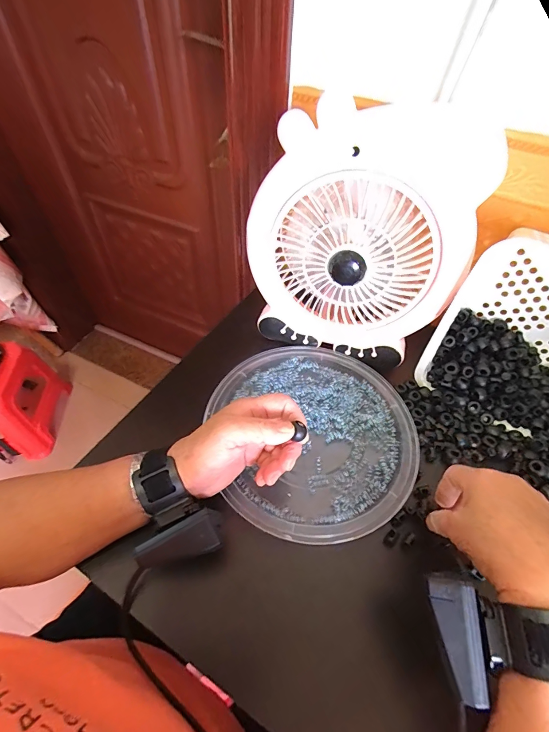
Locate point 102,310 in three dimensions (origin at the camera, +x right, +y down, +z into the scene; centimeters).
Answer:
(-72.6, -23.5, 145.6)

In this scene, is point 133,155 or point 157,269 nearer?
point 133,155

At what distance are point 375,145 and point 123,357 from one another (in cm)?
134.0

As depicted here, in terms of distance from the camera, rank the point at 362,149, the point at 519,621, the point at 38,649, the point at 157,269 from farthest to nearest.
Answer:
the point at 157,269, the point at 362,149, the point at 38,649, the point at 519,621

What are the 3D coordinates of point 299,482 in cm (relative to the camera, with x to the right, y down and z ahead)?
(2.7, 12.4, 36.5)

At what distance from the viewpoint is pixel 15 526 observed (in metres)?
0.27

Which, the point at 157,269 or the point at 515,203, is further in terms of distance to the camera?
the point at 157,269

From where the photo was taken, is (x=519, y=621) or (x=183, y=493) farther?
(x=183, y=493)

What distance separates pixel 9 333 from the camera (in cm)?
154.1

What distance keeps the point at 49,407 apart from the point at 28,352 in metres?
0.24

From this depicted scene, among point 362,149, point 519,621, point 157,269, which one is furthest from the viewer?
point 157,269

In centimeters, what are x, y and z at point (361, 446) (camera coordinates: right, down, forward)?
(9.9, 9.2, 39.3)

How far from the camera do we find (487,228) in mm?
415

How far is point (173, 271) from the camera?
110.7cm

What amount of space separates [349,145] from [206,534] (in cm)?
36.1

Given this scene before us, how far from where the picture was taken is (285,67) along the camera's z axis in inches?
15.57

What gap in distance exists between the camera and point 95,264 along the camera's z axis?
1290 millimetres

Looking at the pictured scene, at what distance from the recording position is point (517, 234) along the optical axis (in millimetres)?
398

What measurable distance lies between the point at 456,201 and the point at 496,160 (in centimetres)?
4.2

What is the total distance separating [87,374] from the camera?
4.606 feet

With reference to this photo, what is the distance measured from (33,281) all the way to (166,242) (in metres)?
0.69

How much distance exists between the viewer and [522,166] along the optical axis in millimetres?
361

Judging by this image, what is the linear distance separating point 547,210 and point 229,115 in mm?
408
